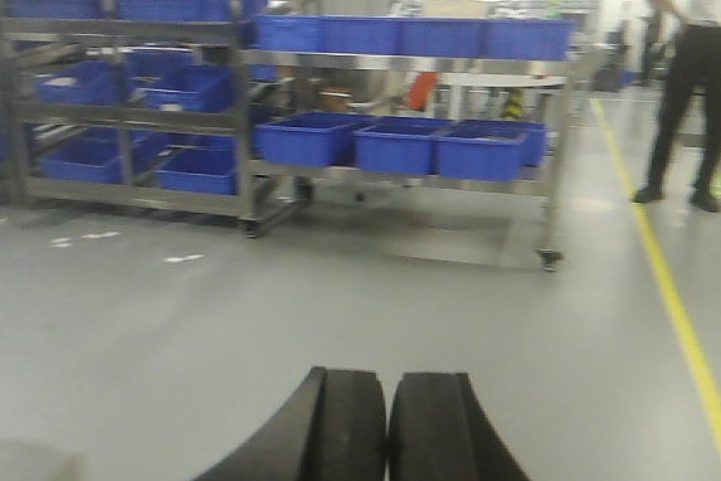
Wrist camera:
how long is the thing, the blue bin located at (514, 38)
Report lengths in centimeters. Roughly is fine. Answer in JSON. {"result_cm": 32}
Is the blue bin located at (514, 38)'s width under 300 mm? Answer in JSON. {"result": true}
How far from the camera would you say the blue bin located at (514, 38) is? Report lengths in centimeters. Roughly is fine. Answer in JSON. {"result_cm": 252}
